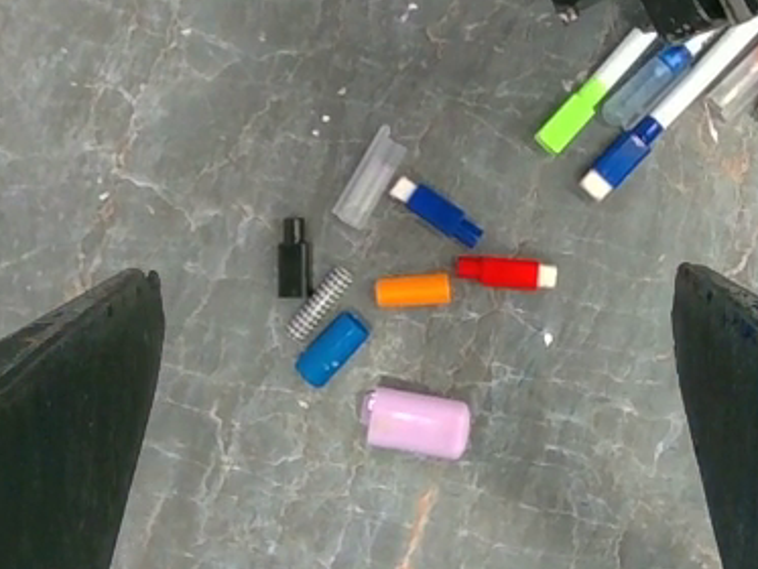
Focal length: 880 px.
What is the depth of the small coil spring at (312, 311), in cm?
37.1
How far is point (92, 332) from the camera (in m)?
0.12
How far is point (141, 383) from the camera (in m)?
0.14
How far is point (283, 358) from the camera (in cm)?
37.3
